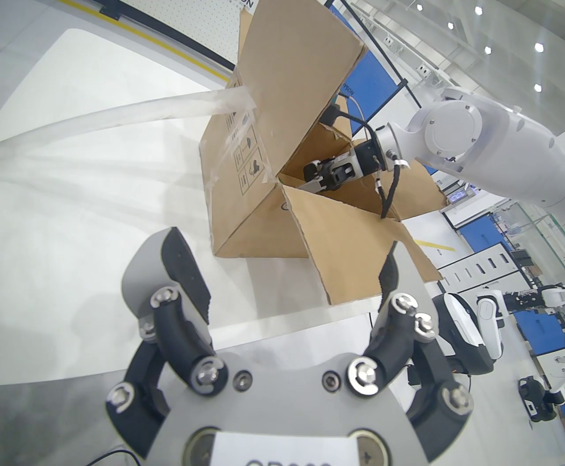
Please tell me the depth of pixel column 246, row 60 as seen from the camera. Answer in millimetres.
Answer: 267
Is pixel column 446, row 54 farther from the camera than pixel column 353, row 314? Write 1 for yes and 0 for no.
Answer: 1
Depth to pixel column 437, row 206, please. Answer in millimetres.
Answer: 419
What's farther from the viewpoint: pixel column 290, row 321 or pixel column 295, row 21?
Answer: pixel column 290, row 321
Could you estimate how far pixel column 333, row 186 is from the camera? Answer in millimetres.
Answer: 360
